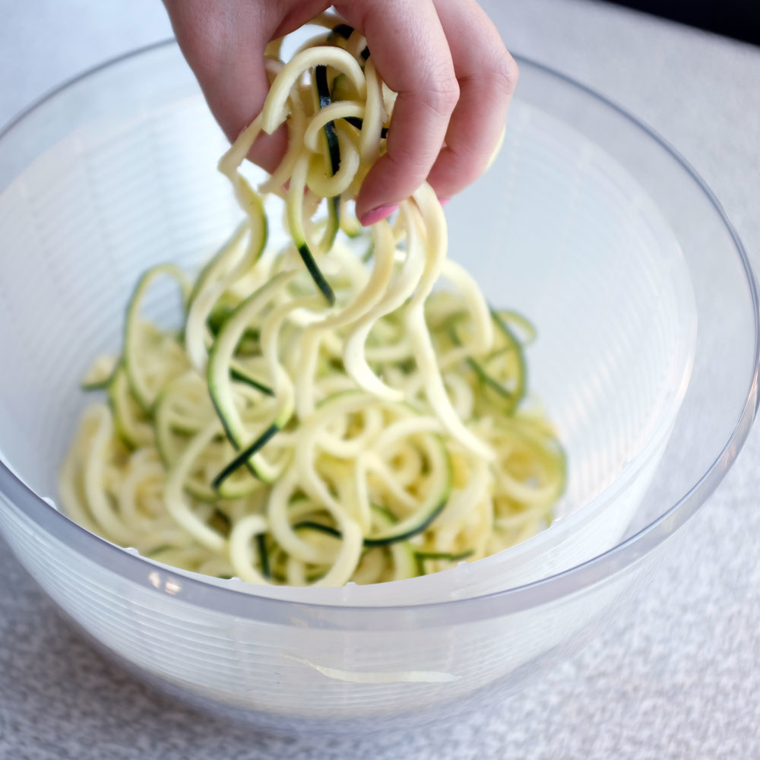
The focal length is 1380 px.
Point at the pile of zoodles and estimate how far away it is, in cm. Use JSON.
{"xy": [320, 375], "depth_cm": 46.5}
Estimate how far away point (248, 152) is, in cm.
40.0
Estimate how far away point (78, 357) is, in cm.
47.3
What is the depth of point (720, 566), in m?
0.433
